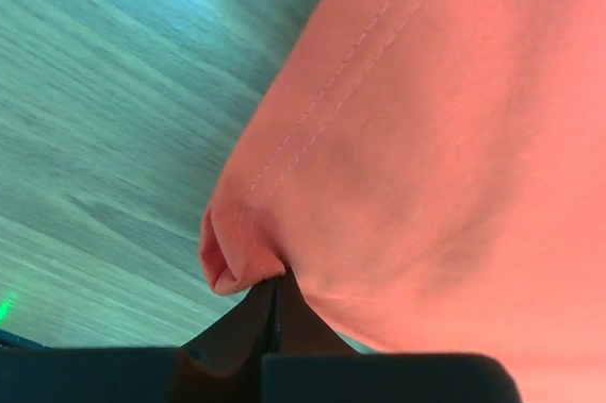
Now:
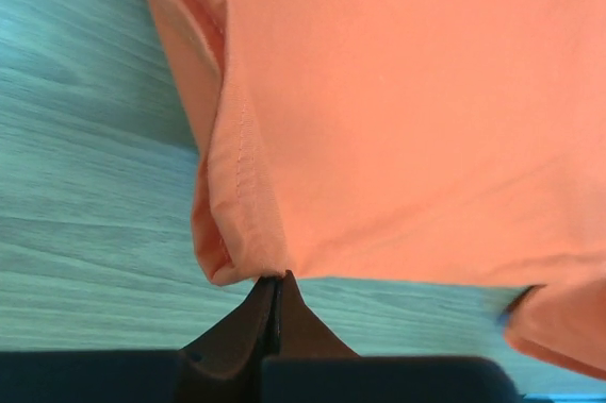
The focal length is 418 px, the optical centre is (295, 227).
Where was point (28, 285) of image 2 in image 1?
[151, 292]
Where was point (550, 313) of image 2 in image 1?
out of view
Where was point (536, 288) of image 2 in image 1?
out of view
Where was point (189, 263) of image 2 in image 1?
hidden
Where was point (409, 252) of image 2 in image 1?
[589, 397]
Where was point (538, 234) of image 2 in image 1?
out of view
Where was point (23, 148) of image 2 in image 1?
[202, 162]
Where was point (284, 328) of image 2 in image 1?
on the gripper
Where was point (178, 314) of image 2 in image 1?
hidden
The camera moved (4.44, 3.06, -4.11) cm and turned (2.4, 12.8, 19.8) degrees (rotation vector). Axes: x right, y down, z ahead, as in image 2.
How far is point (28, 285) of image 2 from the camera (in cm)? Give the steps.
Same point in image 1: (151, 292)
Lens distortion: small
With the camera's turn undone = (151, 292) rotated by (-2.4, -12.8, -19.8) degrees = (75, 385)
Shift in y = 385 - 285 = 100 px
Pixels from centre = 385 - 227 = 158 px
Depth = (focal length * move down - pixels from centre * move ahead) / shift = (418 * 3.06 - 158 * (-4.11)) / 100 = (1279.08 - (-649.38)) / 100 = 1928.46 / 100 = 19.3 cm
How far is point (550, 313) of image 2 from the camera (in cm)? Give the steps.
Same point in image 1: out of view, so can't triangulate
Estimated depth ~ 37.9 cm
